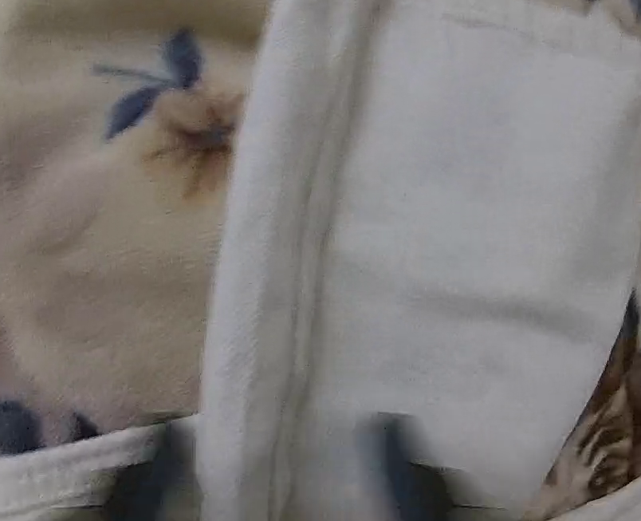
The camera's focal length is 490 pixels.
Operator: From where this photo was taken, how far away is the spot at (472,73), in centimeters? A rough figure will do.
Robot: It's about 15 centimeters away.
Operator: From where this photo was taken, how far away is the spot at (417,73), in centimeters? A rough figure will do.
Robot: It's about 15 centimeters away.
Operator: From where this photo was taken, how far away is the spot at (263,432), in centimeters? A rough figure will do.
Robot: It's about 11 centimeters away.
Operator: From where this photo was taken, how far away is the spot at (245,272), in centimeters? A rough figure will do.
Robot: It's about 11 centimeters away.
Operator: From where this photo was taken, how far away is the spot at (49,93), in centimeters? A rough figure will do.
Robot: It's about 10 centimeters away.
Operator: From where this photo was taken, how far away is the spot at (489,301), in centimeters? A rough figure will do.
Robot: It's about 14 centimeters away.
